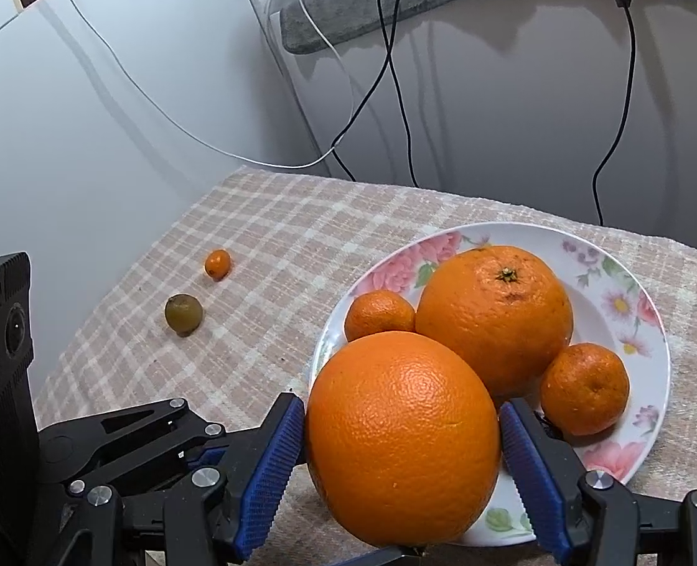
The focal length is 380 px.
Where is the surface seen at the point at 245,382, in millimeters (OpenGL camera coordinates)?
(-72, -67, -253)

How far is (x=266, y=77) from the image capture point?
1.748 ft

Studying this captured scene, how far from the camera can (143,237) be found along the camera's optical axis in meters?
0.471

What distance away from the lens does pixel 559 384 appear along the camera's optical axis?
0.128m

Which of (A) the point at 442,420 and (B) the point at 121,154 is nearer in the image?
(A) the point at 442,420

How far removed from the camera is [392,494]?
0.292ft

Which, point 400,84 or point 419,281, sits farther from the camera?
point 400,84

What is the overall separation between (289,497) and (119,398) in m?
0.204

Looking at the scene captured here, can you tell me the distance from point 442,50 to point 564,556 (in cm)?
44.9

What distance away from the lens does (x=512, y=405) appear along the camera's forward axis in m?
0.102

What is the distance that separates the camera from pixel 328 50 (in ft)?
1.522

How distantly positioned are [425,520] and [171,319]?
0.281 metres

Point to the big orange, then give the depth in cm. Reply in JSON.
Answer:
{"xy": [401, 441], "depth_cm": 9.3}

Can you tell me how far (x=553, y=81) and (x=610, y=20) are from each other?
95mm

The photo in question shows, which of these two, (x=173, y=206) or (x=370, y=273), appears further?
(x=173, y=206)

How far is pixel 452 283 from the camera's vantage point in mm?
164

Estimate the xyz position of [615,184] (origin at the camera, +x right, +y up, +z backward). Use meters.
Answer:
(0.285, 0.113, -0.333)

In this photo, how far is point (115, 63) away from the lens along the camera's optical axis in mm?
362
